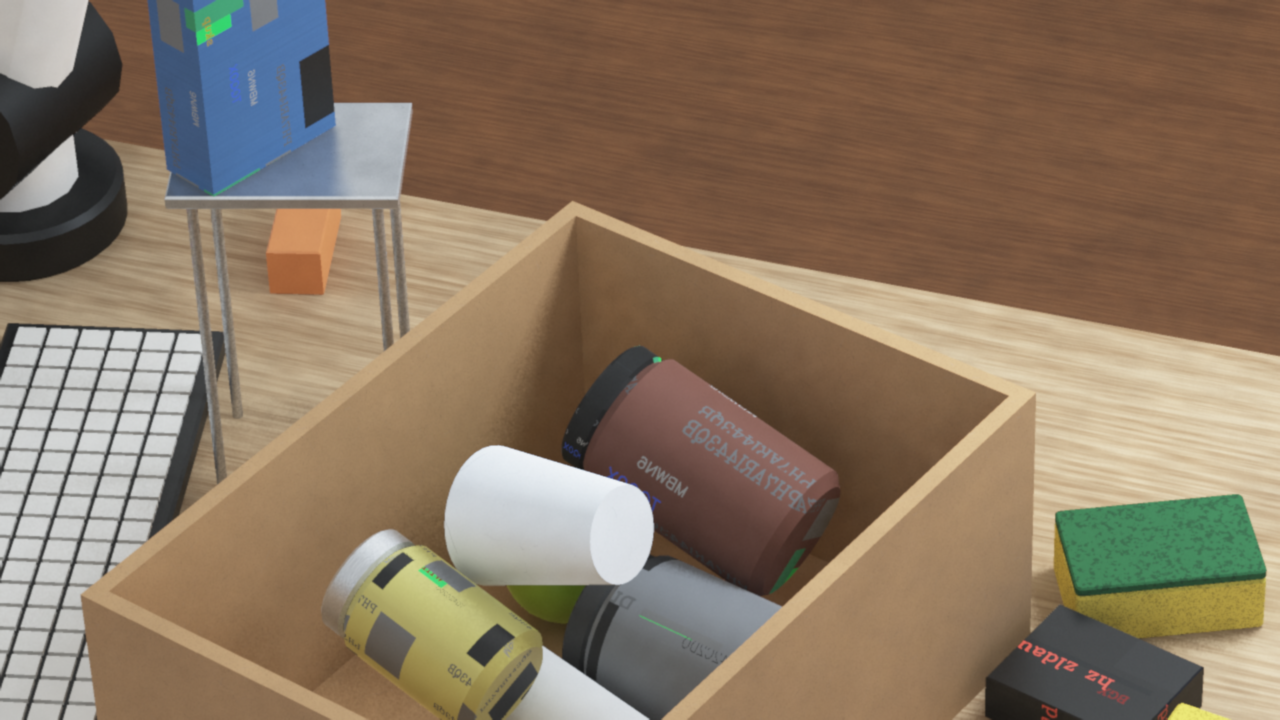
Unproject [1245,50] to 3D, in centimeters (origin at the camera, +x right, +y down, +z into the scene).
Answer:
(54.1, -27.6, 423.4)

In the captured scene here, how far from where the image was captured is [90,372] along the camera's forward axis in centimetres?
272.7

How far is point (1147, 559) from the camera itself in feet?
8.30

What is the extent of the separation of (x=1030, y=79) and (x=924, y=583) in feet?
6.06

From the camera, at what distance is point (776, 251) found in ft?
13.18

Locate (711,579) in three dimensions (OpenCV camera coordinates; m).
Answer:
(0.037, 0.114, 2.457)

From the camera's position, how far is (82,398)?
2.71 metres

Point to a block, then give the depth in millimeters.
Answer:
(301, 250), 2790 millimeters

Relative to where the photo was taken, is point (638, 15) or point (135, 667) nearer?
point (135, 667)

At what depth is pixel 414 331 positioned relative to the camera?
8.187 feet

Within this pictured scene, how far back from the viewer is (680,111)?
418.6cm

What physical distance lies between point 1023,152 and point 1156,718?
1.71 metres

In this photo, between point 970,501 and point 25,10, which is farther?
point 25,10

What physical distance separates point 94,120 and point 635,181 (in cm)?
49.4

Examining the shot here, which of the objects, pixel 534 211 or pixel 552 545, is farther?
pixel 534 211

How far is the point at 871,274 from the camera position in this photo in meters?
3.99

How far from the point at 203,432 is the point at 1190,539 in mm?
572

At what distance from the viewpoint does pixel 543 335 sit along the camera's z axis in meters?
2.59

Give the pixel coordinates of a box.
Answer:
(1089, 675)
